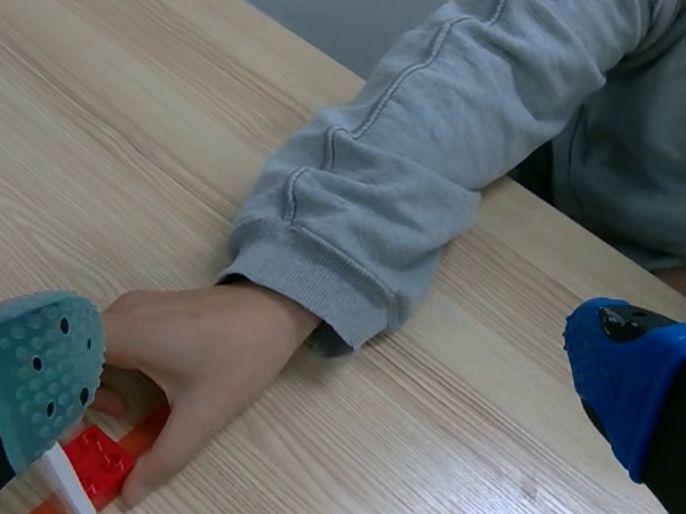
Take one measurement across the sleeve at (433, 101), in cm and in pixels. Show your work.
True size ≈ 11.9 cm
Edges: (383, 58), (510, 168)
Apparent size = √((510 − 383)² + (168 − 58)²) = 168 px
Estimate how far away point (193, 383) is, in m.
0.294
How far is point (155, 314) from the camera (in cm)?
29.3
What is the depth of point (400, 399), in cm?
36.3
